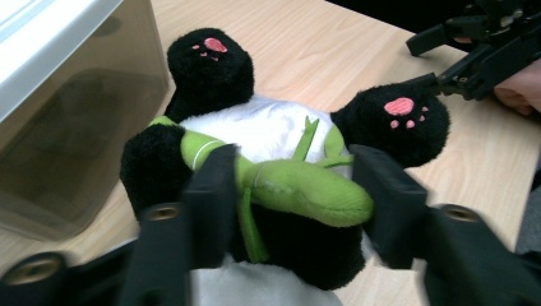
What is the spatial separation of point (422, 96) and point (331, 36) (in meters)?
0.28

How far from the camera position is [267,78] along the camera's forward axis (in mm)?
322

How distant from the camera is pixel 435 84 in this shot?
26.3cm

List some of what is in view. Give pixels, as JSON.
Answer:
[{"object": "green plush stalk", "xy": [300, 188]}]

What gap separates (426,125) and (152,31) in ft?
0.78

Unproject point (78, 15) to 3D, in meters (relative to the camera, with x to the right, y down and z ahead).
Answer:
(-0.104, -0.075, 0.149)

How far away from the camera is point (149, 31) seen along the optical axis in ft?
0.80

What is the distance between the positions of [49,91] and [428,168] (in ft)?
0.95

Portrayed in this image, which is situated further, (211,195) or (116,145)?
(116,145)

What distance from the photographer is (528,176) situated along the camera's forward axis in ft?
0.81

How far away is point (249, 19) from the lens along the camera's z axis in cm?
39.1

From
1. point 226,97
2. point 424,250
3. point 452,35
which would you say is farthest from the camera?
point 452,35

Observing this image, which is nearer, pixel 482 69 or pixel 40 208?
pixel 40 208

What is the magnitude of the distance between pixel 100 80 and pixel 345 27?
31.9cm

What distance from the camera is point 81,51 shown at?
0.17m

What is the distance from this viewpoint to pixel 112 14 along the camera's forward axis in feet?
0.62

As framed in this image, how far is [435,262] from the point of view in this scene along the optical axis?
0.06 metres

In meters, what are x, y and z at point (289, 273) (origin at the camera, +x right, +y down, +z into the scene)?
(0.009, 0.056, 0.129)
